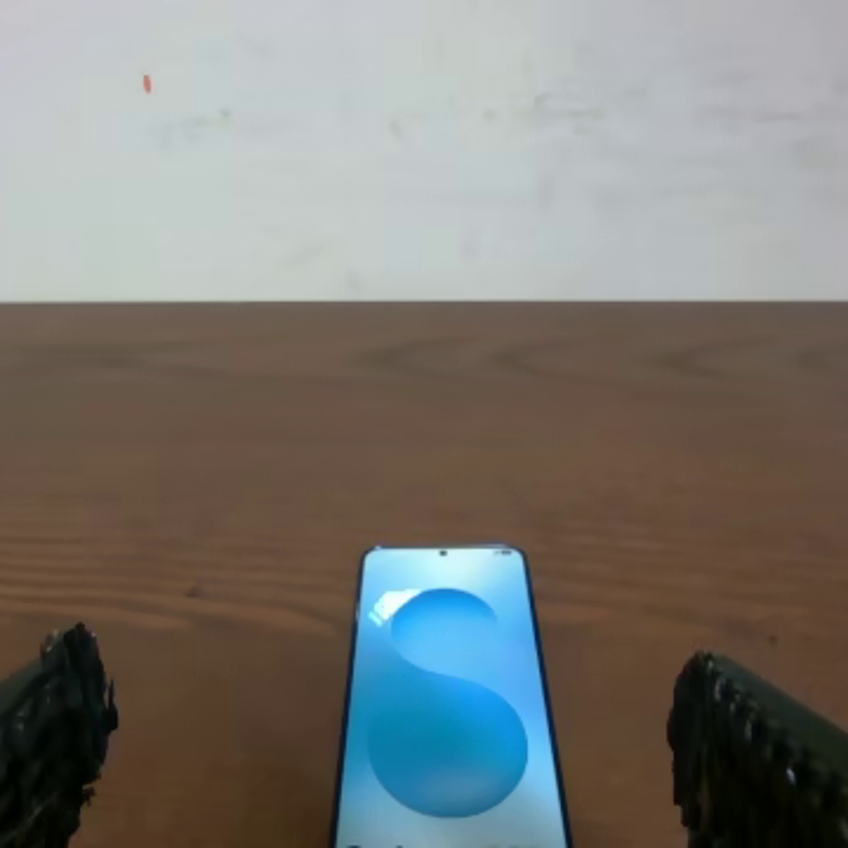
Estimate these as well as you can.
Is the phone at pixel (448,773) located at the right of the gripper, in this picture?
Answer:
yes
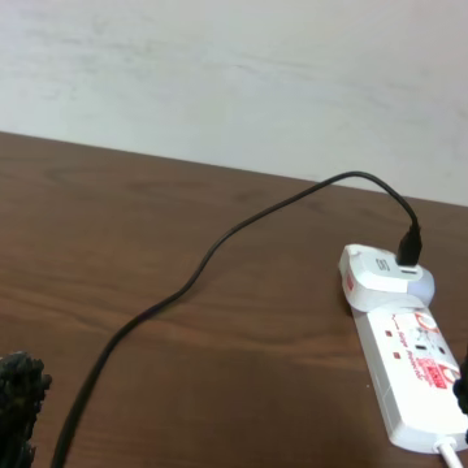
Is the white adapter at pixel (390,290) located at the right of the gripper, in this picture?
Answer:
yes
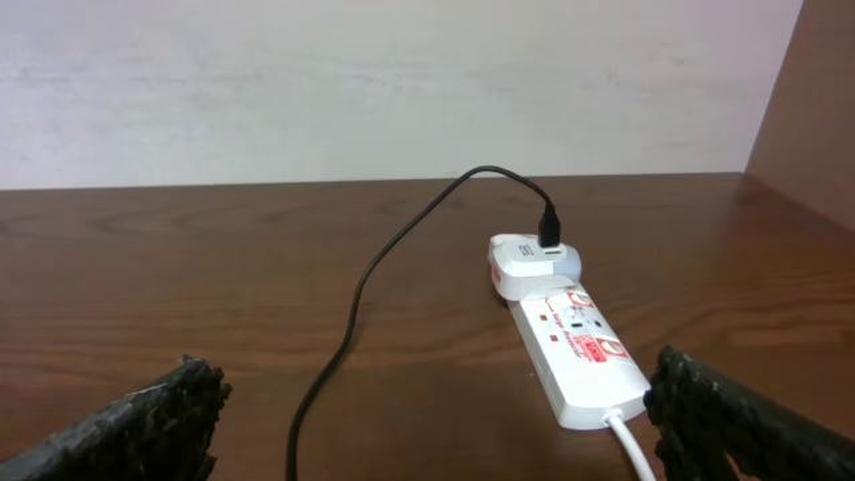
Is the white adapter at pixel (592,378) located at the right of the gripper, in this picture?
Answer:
yes
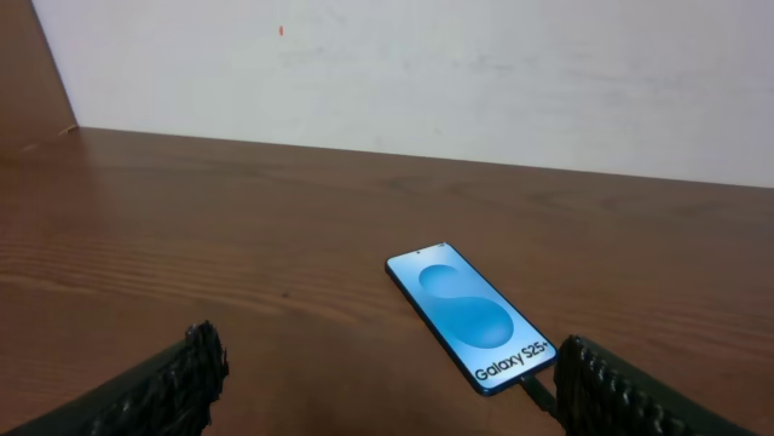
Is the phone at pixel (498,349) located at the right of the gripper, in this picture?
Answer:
yes
